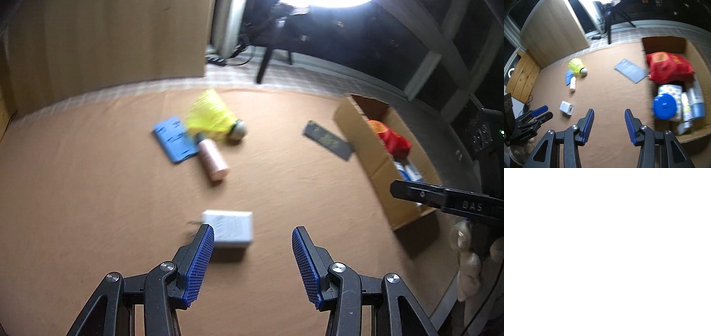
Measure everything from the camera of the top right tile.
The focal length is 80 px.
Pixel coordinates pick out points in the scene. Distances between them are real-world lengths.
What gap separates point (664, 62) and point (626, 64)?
0.422ft

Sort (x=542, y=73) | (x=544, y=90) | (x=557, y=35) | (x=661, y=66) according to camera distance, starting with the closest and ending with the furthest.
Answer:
1. (x=661, y=66)
2. (x=557, y=35)
3. (x=544, y=90)
4. (x=542, y=73)

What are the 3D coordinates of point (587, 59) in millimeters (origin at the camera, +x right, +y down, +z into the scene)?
(-89, -111, 359)

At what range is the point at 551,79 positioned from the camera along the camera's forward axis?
0.426 metres

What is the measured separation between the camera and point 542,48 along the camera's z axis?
44.4 cm

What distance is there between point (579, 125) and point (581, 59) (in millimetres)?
352

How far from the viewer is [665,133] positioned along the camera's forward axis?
0.058m

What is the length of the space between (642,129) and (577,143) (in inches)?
2.46

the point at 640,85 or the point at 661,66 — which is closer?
the point at 661,66

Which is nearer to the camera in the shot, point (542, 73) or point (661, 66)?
point (661, 66)

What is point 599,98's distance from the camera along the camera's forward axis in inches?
9.39

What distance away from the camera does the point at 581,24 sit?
42.3 centimetres

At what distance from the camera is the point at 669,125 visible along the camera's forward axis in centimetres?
12.9

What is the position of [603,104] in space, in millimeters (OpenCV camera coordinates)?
(-9, 55, 224)

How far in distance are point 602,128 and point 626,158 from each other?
100mm

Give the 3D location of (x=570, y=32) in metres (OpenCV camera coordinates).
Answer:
(-0.192, -0.271, 0.350)

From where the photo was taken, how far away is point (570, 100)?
11.04 inches

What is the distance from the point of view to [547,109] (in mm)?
201

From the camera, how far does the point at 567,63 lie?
422mm

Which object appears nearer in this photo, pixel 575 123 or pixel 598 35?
pixel 575 123

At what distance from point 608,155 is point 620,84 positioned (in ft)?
0.631

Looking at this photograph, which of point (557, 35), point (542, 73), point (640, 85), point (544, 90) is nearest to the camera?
point (640, 85)
